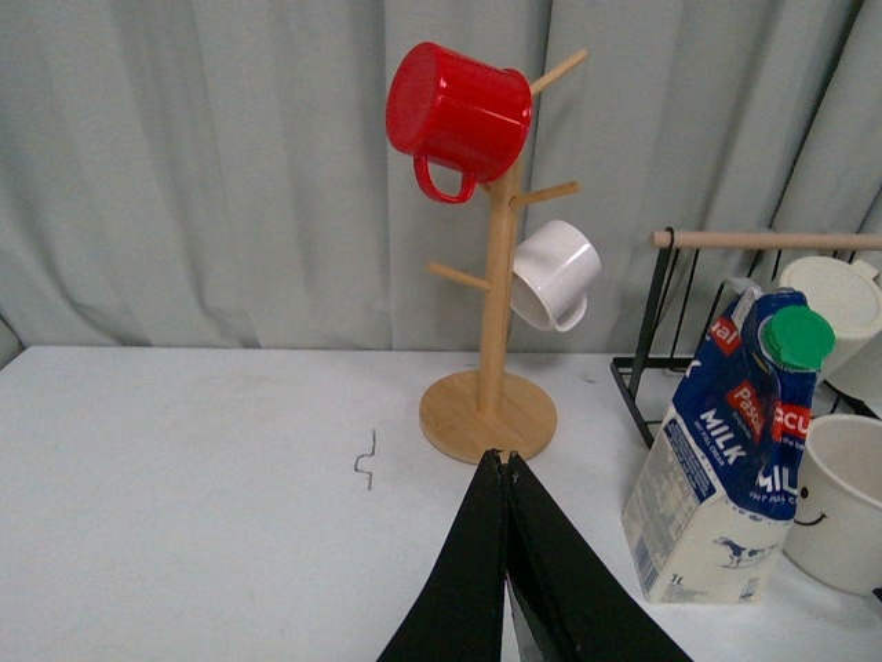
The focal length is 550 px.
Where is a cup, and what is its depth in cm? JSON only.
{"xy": [842, 504], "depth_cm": 33.8}
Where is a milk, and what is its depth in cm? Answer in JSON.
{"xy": [728, 469], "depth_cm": 30.1}
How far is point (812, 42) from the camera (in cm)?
41.8
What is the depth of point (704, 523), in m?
0.308
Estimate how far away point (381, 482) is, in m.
0.446
